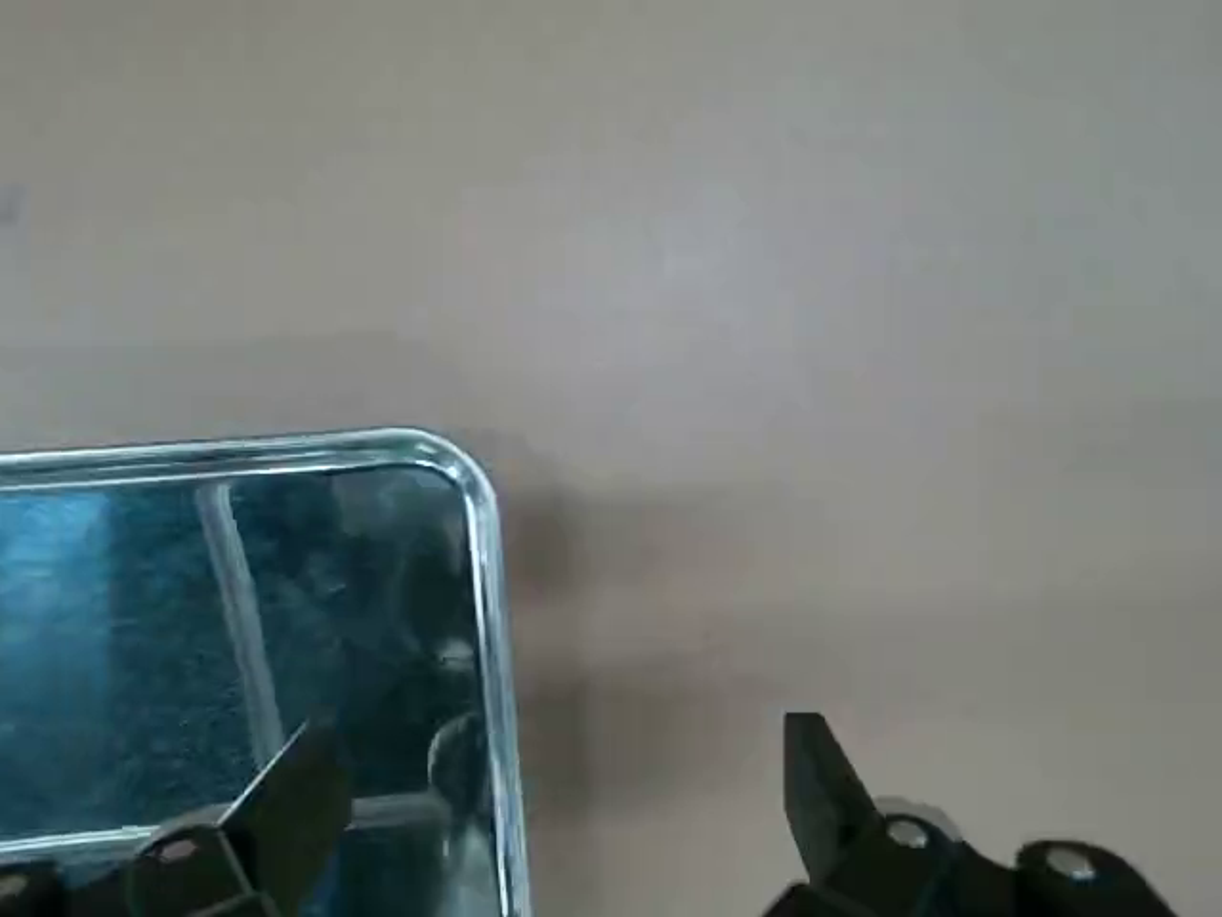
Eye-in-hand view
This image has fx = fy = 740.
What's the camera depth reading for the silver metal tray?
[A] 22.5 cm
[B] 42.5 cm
A
